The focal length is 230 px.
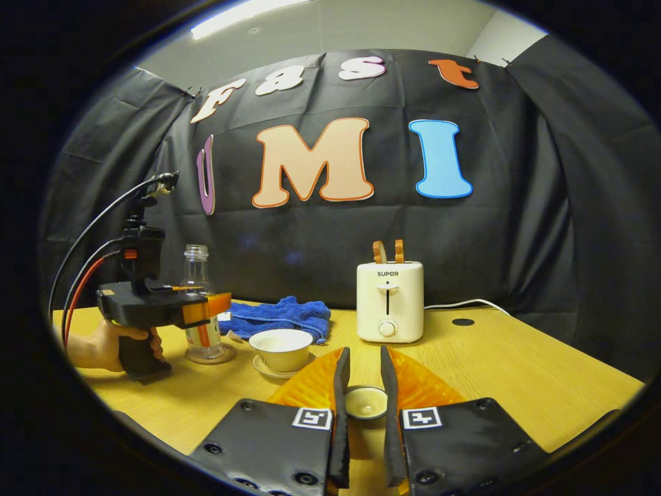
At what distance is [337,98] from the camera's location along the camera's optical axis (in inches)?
24.36

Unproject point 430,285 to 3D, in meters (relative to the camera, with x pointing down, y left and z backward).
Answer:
(0.121, -0.280, -0.562)

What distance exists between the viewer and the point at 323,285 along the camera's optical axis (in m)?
0.666

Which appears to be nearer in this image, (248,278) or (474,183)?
(474,183)

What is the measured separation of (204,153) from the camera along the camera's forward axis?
692 millimetres

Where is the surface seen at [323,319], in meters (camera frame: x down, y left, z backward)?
(0.183, 0.021, -0.476)

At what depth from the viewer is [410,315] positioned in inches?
13.89

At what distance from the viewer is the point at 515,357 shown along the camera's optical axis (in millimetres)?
211

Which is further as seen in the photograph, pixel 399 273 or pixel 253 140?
pixel 253 140

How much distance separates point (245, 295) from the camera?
74.3 centimetres

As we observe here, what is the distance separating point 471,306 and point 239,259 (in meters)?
0.779

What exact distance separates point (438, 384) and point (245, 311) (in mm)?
504

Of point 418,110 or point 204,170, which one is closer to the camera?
point 418,110

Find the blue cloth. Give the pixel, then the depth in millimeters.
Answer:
(277, 315), 427 millimeters

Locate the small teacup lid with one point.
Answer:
(365, 401)

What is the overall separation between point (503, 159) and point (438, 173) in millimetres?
237

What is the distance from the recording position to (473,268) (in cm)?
51.4

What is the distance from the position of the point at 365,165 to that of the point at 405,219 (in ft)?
0.702

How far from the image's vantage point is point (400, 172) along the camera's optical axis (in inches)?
22.41
